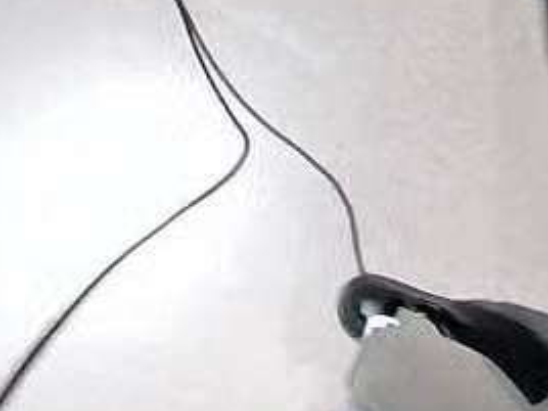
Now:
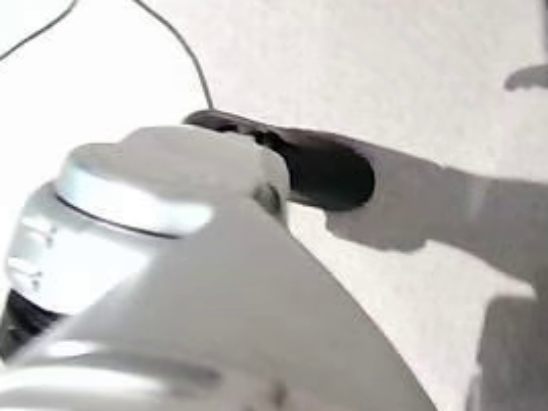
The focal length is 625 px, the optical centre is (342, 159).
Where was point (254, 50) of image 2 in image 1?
[416, 212]
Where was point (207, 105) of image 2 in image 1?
[366, 269]
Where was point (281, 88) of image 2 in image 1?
[443, 254]
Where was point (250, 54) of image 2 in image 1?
[411, 216]
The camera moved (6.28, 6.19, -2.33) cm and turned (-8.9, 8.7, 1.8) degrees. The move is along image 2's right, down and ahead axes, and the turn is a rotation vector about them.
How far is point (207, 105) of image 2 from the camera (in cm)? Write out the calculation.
In image 1: (366, 269)
Lens distortion: small
With the camera's turn undone = (366, 269) rotated by (8.9, -8.7, -1.8) degrees = (273, 172)
Parallax in y = 172 - 105 = 67 px
Pixels from centre = 172 - 159 = 13 px
Depth = (focal length × move down - pixels from centre × move ahead) / parallax = (625 × 6.19 - 13 × (-2.33)) / 67 = (3868.75 - (-30.29)) / 67 = 3899.04 / 67 = 58.2 cm
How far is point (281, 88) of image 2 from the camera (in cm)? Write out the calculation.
In image 1: (443, 254)
Lens distortion: small
With the camera's turn undone = (443, 254) rotated by (8.9, -8.7, -1.8) degrees = (348, 154)
Parallax in x = 348 - 281 = 67 px
Pixels from centre = 348 - 342 = 6 px
Depth = (focal length × move right - pixels from centre × move ahead) / parallax = (625 × 6.28 - 6 × (-2.33)) / 67 = (3925 - (-13.98)) / 67 = 3938.98 / 67 = 58.8 cm
